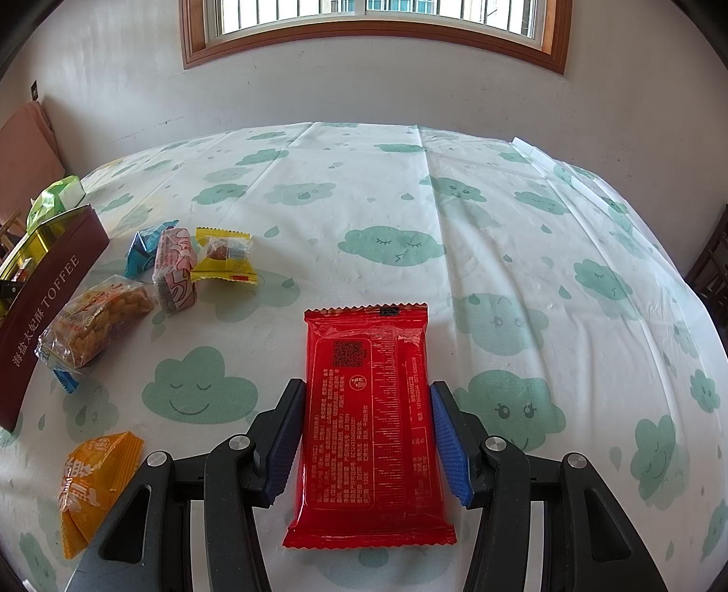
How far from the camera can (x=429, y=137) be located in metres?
0.39

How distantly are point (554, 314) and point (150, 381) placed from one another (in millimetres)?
246

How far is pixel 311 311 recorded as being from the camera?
0.14m

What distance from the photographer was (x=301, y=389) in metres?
0.11

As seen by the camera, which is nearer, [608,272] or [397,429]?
[397,429]

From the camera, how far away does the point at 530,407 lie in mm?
117

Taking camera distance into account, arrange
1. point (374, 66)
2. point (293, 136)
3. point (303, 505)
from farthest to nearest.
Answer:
point (374, 66) > point (293, 136) > point (303, 505)

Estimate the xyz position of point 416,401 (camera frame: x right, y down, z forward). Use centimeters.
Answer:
(2.0, 4.1, 10.7)

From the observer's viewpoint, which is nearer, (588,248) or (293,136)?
(588,248)

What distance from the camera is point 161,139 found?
1.06 meters

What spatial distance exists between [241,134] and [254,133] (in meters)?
0.03

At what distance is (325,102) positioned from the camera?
0.93 m

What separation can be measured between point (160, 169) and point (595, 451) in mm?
586

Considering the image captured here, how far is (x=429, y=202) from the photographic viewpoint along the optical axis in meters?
0.24

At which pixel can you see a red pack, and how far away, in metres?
[369, 426], 0.100 metres

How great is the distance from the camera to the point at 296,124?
447mm

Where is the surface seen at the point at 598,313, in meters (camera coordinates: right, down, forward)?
(0.169, 0.010, 0.159)

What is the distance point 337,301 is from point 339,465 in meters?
0.09
